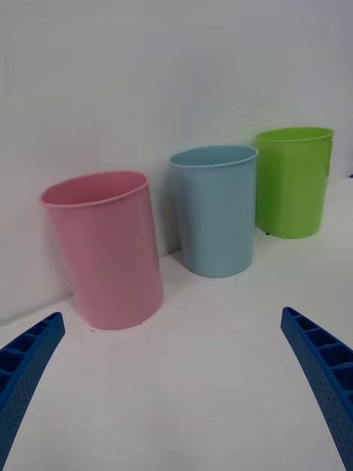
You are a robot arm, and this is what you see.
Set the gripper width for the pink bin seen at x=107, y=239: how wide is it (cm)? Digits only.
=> 14.0
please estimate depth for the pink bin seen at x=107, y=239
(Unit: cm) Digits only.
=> 39.7
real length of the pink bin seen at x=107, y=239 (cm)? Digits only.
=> 26.5
